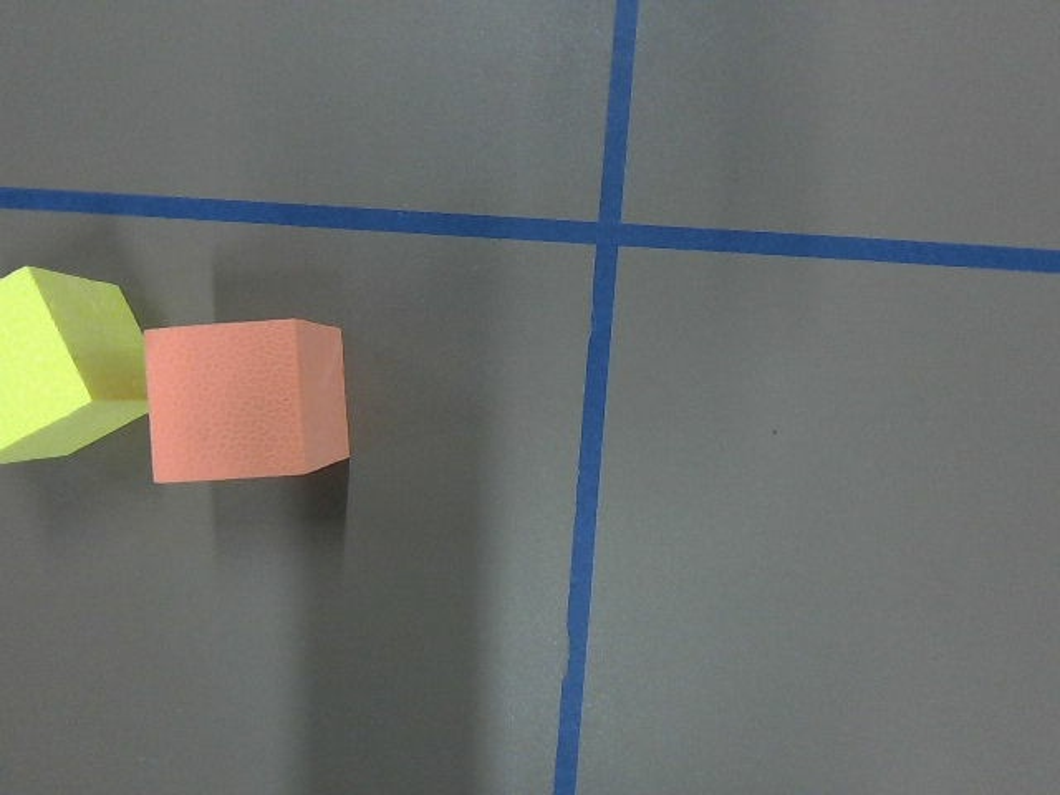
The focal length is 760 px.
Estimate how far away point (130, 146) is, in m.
0.357
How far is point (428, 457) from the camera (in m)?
0.354
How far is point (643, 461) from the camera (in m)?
0.349
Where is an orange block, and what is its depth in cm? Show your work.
Pixel: (244, 396)
Edge pixels: (150, 406), (343, 393)
Span in pixels = sqrt((343 - 150)^2 + (406 - 393)^2) = 193 px
Physical span: about 7.9 cm
Distance = focal length * physical span / span in pixels = 760 * 7.9 / 193 = 31.1 cm
